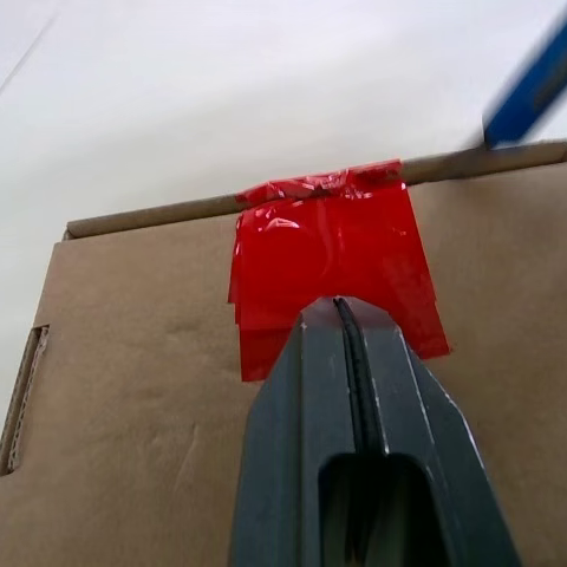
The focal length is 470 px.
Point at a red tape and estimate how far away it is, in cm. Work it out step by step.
Position in the image: (331, 265)
Opposite edges: (230, 290), (424, 257)
Apparent size = sqrt((424 - 230)^2 + (290 - 257)^2) = 197 px
Actual size: about 4.8 cm
Distance from the camera = focal length * actual size / apparent size = 470 * 4.8 / 197 = 11.5 cm
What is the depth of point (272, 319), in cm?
10.4
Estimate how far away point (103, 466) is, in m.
0.10
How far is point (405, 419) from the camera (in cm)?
6.1
